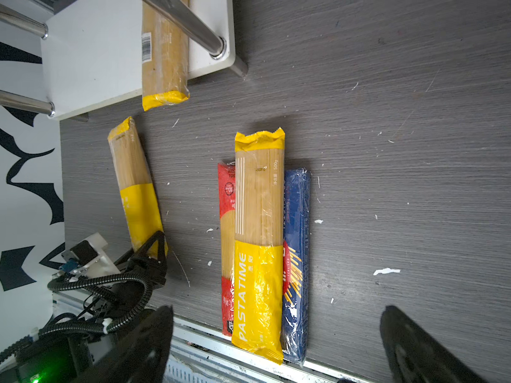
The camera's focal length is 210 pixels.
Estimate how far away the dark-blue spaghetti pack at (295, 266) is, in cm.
29.6
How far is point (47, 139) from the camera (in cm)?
60.3
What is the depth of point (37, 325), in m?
0.596
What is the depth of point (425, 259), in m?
0.285
